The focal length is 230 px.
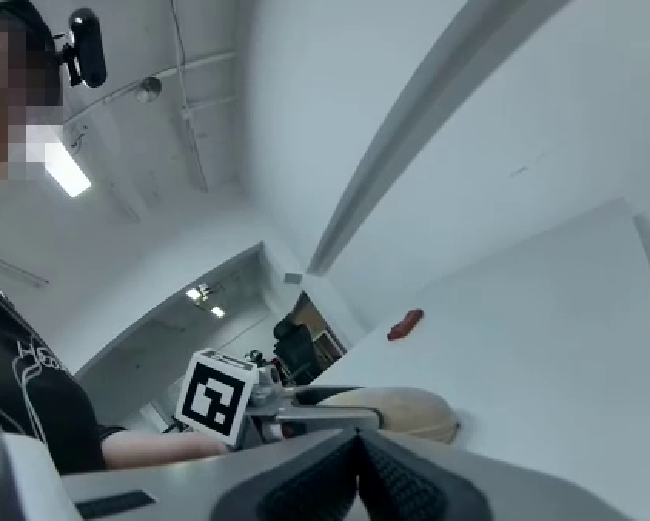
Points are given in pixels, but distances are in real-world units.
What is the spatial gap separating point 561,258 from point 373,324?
2.005 meters

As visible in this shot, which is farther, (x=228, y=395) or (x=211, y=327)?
(x=211, y=327)

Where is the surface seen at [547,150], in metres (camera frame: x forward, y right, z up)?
(0.553, 0.700, 0.411)

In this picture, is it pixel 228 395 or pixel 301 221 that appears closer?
pixel 228 395

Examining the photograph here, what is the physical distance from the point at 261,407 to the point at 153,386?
576.6 cm

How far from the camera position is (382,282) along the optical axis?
175.6 cm

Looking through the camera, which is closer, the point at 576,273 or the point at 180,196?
the point at 576,273

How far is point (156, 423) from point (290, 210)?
17.356 ft

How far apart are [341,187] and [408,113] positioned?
549mm

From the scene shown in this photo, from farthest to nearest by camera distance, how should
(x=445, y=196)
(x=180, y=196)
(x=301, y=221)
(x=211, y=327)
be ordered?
(x=211, y=327) → (x=180, y=196) → (x=301, y=221) → (x=445, y=196)

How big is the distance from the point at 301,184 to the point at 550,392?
1.758 meters

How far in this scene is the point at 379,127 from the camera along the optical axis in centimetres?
93.8

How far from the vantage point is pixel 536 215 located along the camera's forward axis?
66.5cm

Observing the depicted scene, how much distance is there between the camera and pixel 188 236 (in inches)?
98.48

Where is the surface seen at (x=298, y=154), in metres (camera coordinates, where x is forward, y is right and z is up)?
(1.555, -0.187, 0.704)

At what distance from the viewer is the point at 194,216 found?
2.587 m

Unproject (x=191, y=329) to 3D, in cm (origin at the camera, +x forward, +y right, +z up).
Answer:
(453.0, -285.1, -132.4)

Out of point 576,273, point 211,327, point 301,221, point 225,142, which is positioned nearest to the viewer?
point 576,273

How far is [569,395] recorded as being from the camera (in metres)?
0.123

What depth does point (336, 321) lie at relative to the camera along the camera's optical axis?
8.327 ft

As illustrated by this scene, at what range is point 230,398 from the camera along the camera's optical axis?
7.03 inches

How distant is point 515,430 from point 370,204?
1400 mm

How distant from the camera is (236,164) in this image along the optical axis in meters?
2.636
